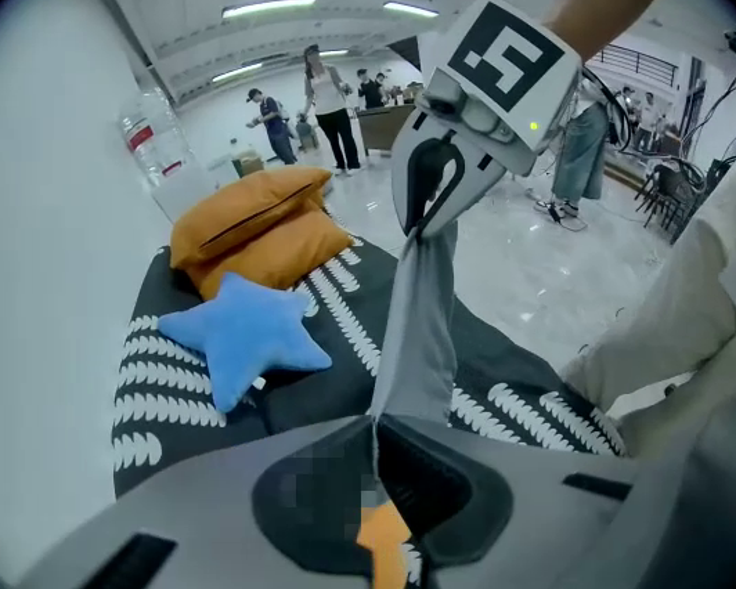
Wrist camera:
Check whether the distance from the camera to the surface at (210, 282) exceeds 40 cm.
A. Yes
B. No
A. Yes

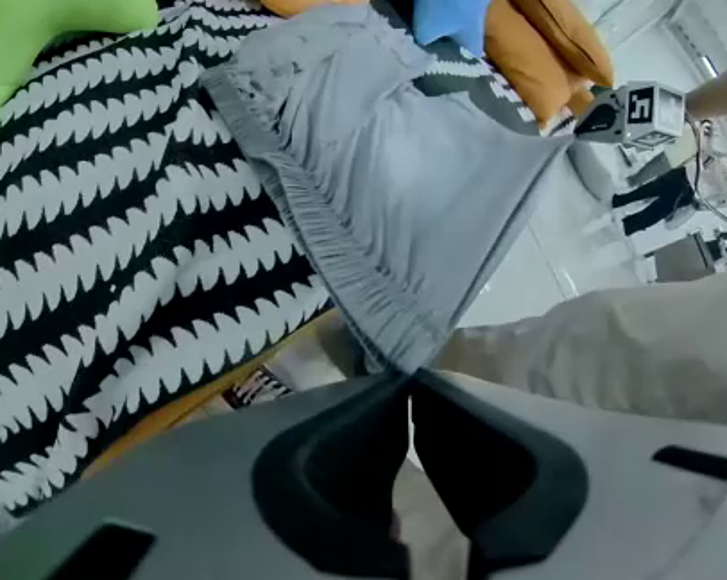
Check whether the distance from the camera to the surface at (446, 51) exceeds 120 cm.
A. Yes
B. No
B. No

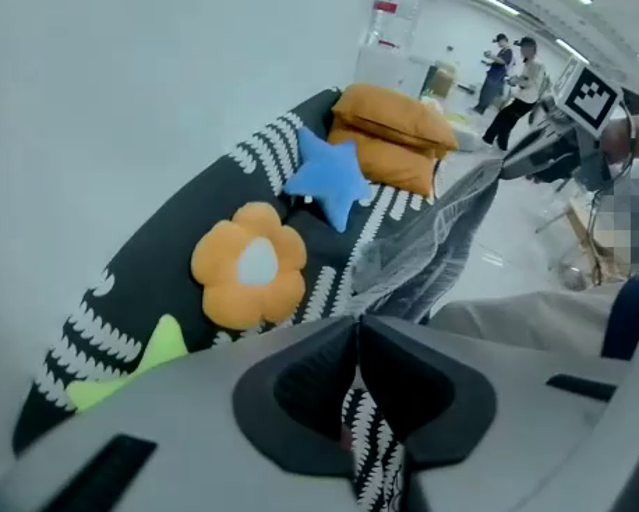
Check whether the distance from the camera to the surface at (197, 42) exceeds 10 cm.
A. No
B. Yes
B. Yes

